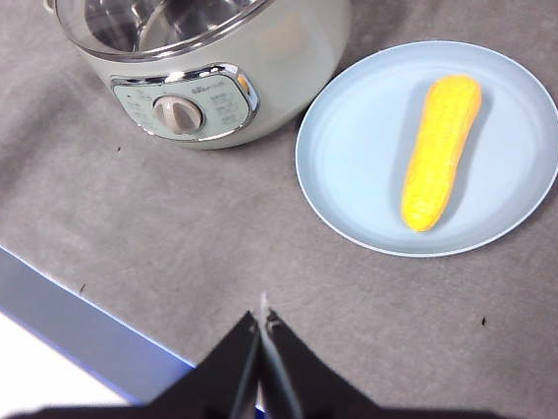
<question>Would sliding the corn leftward in the image start closing the horizontal gap to the steamer?</question>
<answer>Yes.</answer>
<question>After a 90-degree counterclockwise rotation of the image, is the steamer positioned above or below the corn?</question>
<answer>Below.</answer>
